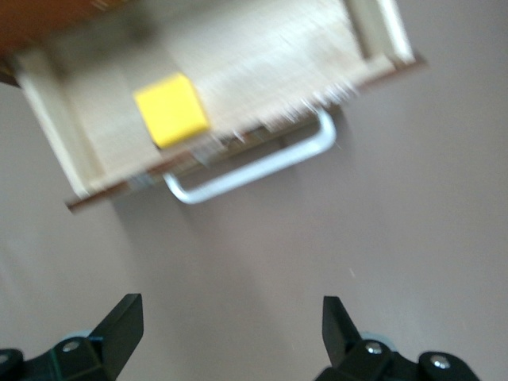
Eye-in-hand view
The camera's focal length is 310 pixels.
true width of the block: 5.1 cm
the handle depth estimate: 28.8 cm
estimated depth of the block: 26.5 cm
